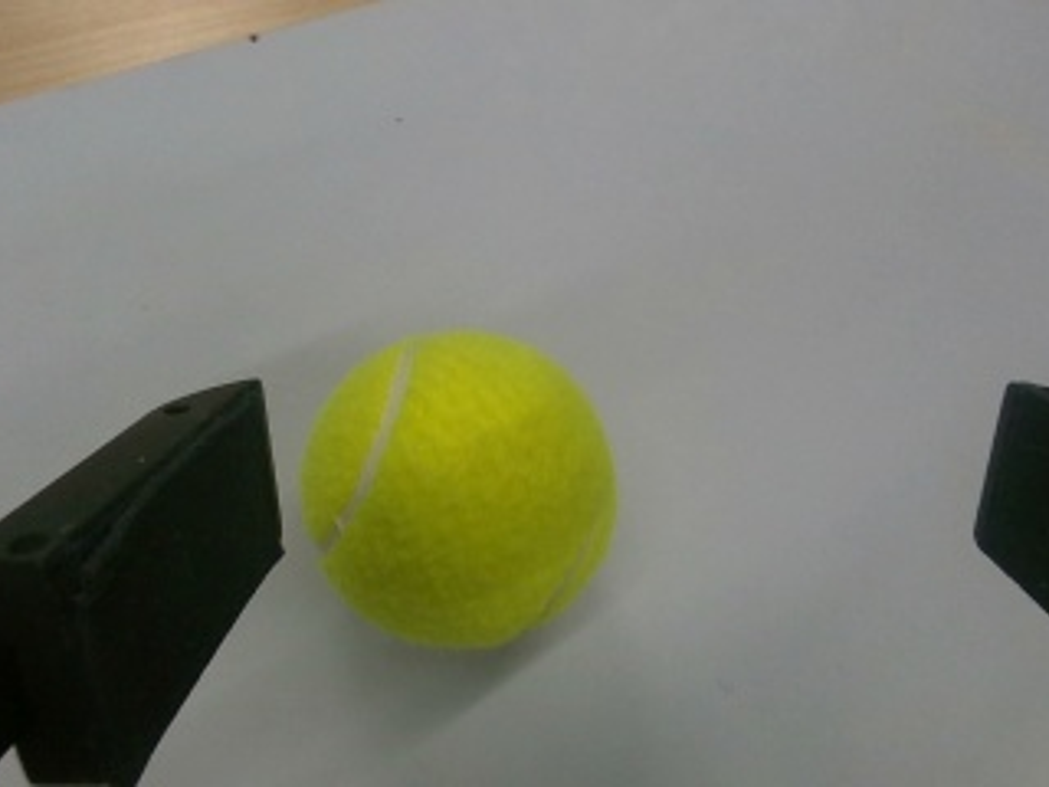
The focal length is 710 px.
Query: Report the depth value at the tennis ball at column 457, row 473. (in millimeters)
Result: Roughly 126 millimeters
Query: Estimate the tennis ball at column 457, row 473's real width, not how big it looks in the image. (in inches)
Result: Roughly 2.4 inches
